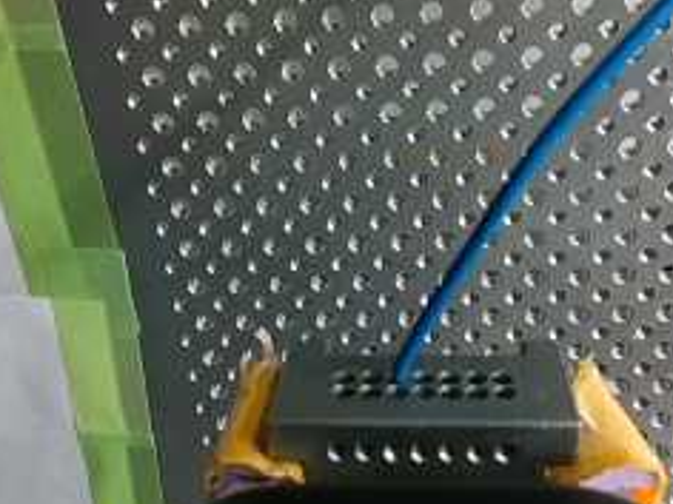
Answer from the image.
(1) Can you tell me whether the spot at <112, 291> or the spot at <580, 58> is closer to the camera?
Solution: The spot at <580, 58>.
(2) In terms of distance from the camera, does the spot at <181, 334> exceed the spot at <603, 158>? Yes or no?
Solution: Yes.
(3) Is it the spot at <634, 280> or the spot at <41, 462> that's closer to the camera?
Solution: The spot at <634, 280>.
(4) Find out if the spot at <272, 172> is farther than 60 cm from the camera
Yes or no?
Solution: No.
